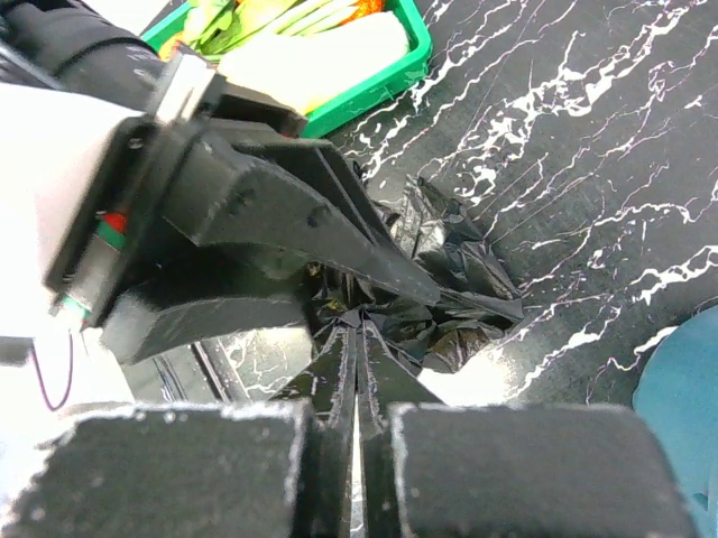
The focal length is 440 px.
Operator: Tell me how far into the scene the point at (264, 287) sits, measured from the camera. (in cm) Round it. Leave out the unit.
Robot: 15
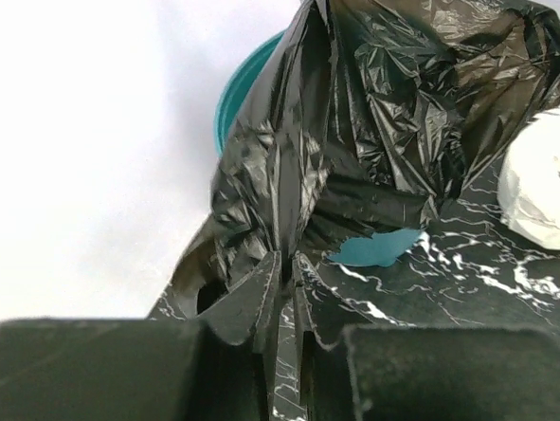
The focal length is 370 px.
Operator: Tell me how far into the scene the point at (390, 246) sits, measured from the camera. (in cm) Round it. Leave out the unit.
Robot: 47
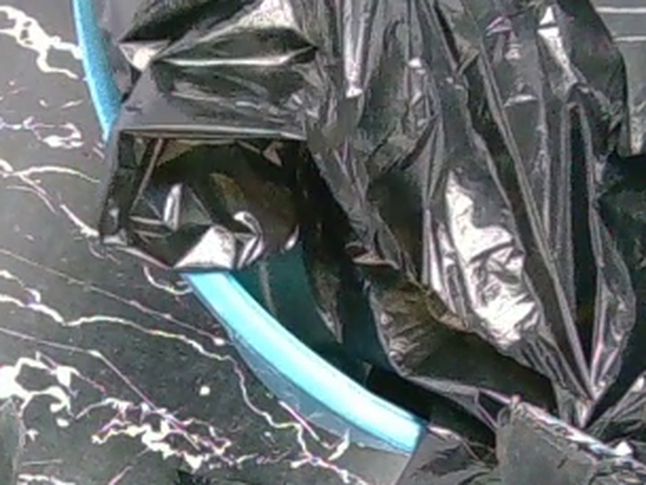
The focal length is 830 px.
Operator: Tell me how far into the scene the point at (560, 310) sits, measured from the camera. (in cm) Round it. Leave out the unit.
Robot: 16
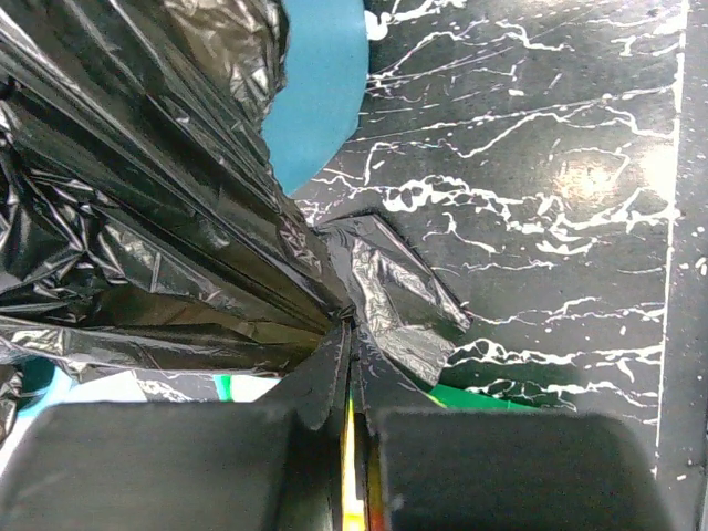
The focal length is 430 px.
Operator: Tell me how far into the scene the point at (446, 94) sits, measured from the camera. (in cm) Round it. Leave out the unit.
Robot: 31
